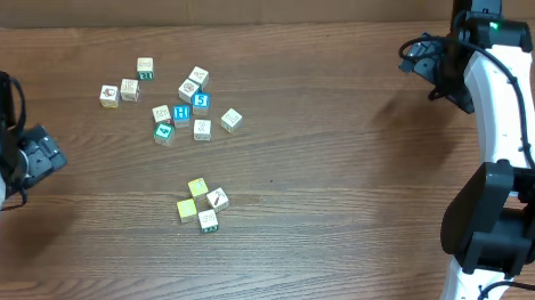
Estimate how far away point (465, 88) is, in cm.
81.8
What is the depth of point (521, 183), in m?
0.562
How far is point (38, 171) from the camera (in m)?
0.703
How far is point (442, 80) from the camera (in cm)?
80.2
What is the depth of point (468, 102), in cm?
83.7
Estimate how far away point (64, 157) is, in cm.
73.1
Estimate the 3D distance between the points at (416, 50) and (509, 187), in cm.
39.4
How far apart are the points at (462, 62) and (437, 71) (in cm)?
13.3
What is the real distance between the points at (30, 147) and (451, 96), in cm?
64.4
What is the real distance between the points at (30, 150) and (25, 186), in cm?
5.0
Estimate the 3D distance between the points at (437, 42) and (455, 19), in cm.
9.3
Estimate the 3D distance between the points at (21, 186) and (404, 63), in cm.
62.9
